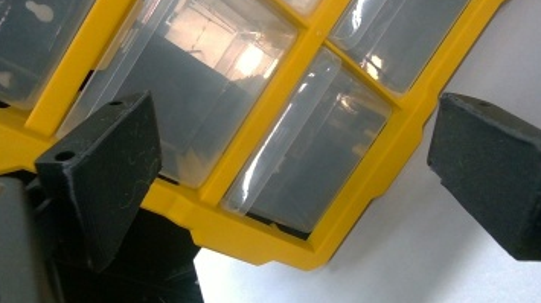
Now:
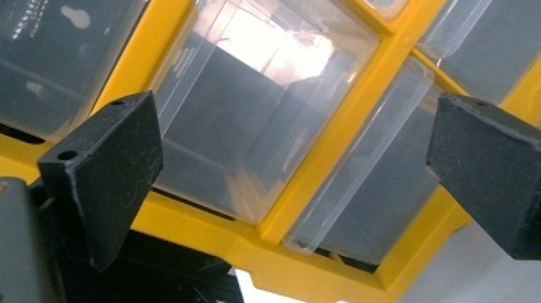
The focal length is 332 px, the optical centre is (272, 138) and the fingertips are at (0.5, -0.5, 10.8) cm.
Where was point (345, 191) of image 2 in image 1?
[271, 160]
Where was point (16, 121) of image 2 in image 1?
out of view
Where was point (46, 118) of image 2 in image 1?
[9, 89]
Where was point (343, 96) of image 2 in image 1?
[268, 79]
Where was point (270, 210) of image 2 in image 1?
[208, 176]
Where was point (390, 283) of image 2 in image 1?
[319, 246]
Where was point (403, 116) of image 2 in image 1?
[317, 97]
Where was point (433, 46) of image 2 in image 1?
[341, 38]
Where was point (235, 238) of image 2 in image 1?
[176, 197]
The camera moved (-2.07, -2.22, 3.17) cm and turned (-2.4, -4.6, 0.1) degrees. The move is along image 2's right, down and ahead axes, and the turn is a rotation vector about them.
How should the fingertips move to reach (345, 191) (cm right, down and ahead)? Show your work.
Same point in image 1: (271, 160)
Lens distortion: small
Corrected for the turn = (271, 160) rotated by (2.4, 4.6, -0.1) degrees = (298, 146)
Shift in x = 298 - 345 = -47 px
Pixels from centre = 298 - 272 = 26 px
Depth = (focal length * move right - pixels from centre * move ahead) / shift = (332 * (-2.07) - 26 * 3.17) / (-47) = (-687.24 - 82.42) / (-47) = -769.66 / (-47) = 16.4 cm
Right of the camera = (x - centre x) * depth / focal length = (345 - 272) * 16.4 / 332 = 3.6 cm
Down from the camera = (y - centre y) * depth / focal length = (191 - 138) * 16.4 / 332 = 2.6 cm
Offset = (right, down, depth) - fingertips = (3.6, 2.6, 16.4) - (0.5, -0.5, 10.8) = (3.1, 3.1, 5.6) cm
Between the fingers? no
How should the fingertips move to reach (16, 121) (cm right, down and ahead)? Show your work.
Same point in image 1: out of view, so can't triangulate
Depth by eye ≈ 12.4 cm
Right of the camera ≈ -9.7 cm
Down from the camera ≈ -0.7 cm
Offset = (right, down, depth) - fingertips = (-9.7, -0.7, 12.4) - (0.5, -0.5, 10.8) = (-10.2, -0.2, 1.6) cm
Between the fingers? no
